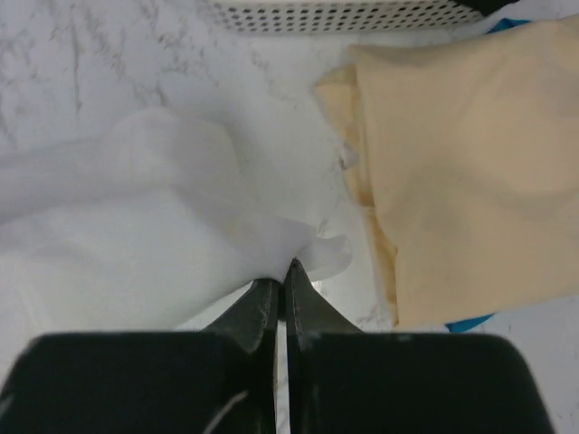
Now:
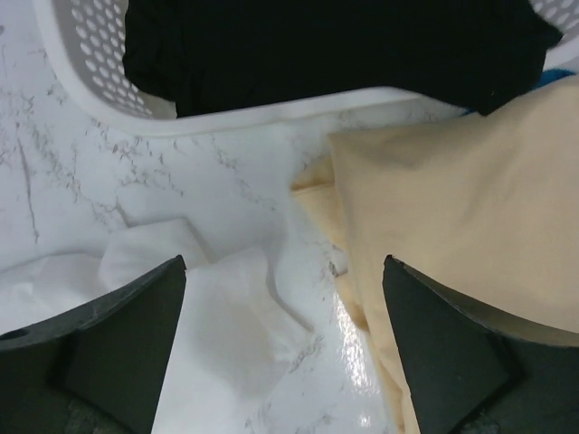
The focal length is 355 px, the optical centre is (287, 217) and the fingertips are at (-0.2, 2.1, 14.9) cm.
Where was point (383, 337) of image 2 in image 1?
[385, 203]
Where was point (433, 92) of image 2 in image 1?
out of view
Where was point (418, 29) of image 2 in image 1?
out of view
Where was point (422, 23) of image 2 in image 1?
out of view
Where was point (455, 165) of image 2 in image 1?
[456, 64]
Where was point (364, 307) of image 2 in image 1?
[371, 179]
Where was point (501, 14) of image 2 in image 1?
out of view
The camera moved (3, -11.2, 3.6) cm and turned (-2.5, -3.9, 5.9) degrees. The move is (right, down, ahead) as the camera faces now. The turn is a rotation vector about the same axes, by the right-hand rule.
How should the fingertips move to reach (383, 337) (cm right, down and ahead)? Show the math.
In image 1: (385, 203)
Lens distortion: small
Corrected for the turn = (385, 203) rotated by (2.5, 3.9, -5.9) degrees = (409, 175)
Disparity in y = 175 - 337 = -162 px
Pixels from centre = 175 - 217 = -42 px
Depth = (focal length * move down - pixels from centre * move ahead) / disparity = (355 * (-11.2) - (-42) * 3.6) / (-162) = (-3976 - (-151.2)) / (-162) = -3824.8 / (-162) = 23.6 cm
Right of the camera = (x - centre x) * depth / focal length = (383 - 287) * 23.6 / 355 = 6.4 cm
Down from the camera = (y - centre y) * depth / focal length = (337 - 217) * 23.6 / 355 = 8.0 cm
From the fingertips = (right, down, depth) - fingertips = (6.4, 8.0, 23.6) - (-0.2, 2.1, 14.9) = (6.6, 5.9, 8.7) cm
If I closed now, would that point be between the fingertips? no
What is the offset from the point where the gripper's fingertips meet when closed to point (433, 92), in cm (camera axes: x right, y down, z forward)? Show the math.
In image 1: out of view, so can't triangulate
Estimated depth: about 19.5 cm
Right of the camera: about 8.1 cm
Down from the camera: about -7.0 cm
From the fingertips = (right, down, depth) - fingertips = (8.1, -7.0, 19.5) - (-0.2, 2.1, 14.9) = (8.3, -9.1, 4.6) cm
If I closed now, would that point be between the fingertips? no
